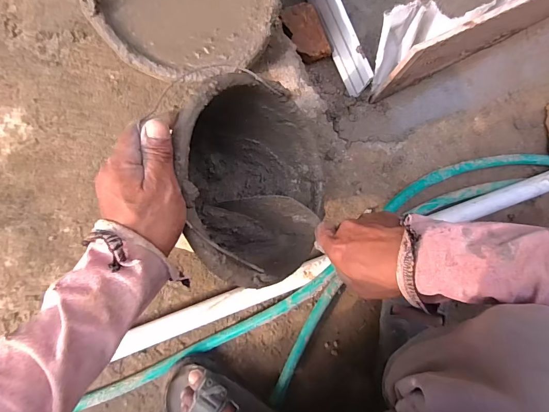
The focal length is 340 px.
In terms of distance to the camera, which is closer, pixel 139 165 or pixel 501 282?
pixel 501 282

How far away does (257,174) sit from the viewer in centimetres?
51.3

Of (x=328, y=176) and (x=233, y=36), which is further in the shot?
(x=328, y=176)

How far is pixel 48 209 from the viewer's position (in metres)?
0.57

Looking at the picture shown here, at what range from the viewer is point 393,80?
1.516 feet

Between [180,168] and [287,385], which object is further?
[287,385]

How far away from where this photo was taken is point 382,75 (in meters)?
0.48

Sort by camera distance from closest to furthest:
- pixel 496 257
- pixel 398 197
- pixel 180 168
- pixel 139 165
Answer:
pixel 496 257
pixel 139 165
pixel 180 168
pixel 398 197

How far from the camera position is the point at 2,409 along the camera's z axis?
8.98 inches

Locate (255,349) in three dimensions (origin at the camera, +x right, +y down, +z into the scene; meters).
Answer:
(-0.025, 0.229, 0.564)

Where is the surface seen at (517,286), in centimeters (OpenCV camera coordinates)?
(17.8, 5.9, 22.6)

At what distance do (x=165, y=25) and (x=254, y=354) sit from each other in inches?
18.96

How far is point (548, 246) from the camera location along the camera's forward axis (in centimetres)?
22.1

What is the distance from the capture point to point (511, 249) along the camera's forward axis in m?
0.23

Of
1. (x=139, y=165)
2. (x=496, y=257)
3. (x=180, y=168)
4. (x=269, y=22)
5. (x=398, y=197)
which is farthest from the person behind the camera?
(x=398, y=197)

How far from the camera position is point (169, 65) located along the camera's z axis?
0.41m

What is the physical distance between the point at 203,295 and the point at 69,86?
14.93 inches

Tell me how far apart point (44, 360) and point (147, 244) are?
8.8 cm

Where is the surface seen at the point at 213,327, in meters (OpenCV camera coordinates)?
(-0.090, 0.190, 0.564)

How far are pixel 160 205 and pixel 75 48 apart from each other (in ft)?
1.42

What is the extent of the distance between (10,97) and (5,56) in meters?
0.06

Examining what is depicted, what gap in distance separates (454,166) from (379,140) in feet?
0.44

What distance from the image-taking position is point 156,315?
56.7 centimetres
